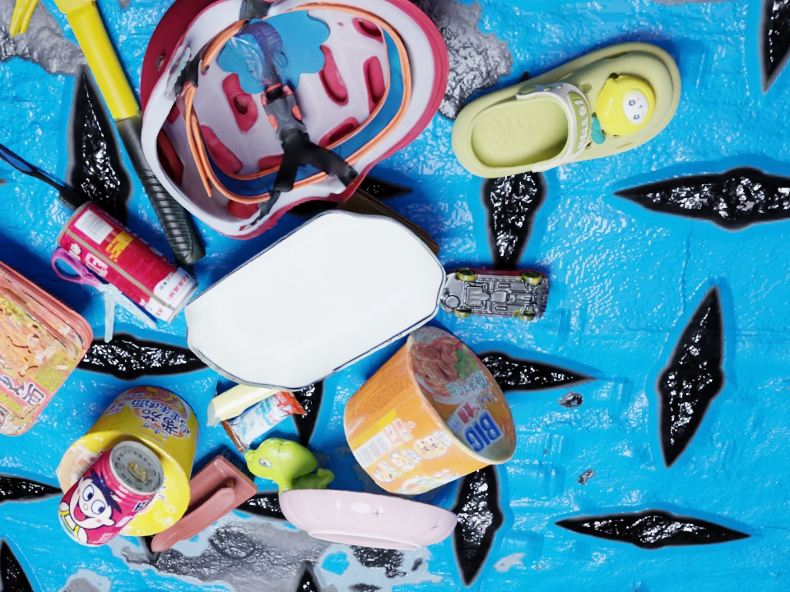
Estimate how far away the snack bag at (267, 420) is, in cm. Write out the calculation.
Edges: (231, 438), (295, 398)
Physical span across the line of sight ≈ 8.5 cm
Apparent span = √((295 - 231)² + (438 - 398)²) = 75 px
Focal length ≈ 760 px
Distance from the camera = focal length · physical span / apparent span = 760 · 8.5 / 75 = 86.1 cm
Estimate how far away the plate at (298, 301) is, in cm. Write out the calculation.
Edges: (206, 364), (421, 240)
Physical span across the line of sight ≈ 23.7 cm
Apparent span = √((421 - 206)² + (364 - 240)²) = 248 px
Distance from the camera = focal length · physical span / apparent span = 760 · 23.7 / 248 = 72.6 cm
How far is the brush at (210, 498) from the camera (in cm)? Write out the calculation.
Edges: (151, 549), (251, 480)
Physical span across the line of sight ≈ 14.2 cm
Apparent span = √((251 - 151)² + (549 - 480)²) = 121 px
Distance from the camera = focal length · physical span / apparent span = 760 · 14.2 / 121 = 89.2 cm
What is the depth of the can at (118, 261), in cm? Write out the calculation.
Edges: (68, 219), (185, 304)
Physical span across the line of sight ≈ 14.1 cm
Apparent span = √((185 - 68)² + (304 - 219)²) = 145 px
Distance from the camera = focal length · physical span / apparent span = 760 · 14.1 / 145 = 73.9 cm
